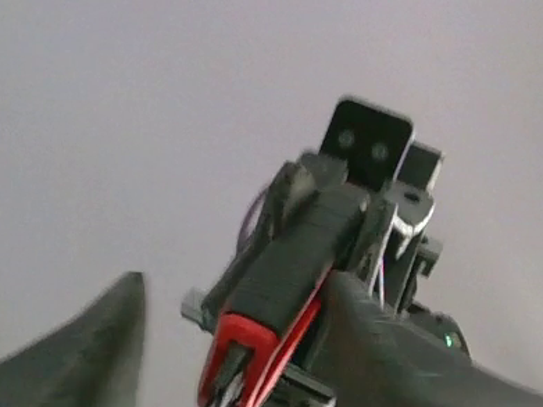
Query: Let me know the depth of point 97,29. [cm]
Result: I'd estimate 74.4 cm.
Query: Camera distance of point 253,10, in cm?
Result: 77.4 cm, roughly.
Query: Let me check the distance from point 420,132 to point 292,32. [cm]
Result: Just about 22.0 cm.
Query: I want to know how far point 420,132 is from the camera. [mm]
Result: About 824 mm.
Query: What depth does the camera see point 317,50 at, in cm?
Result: It's roughly 79.2 cm from the lens.
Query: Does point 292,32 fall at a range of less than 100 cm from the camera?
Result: Yes.
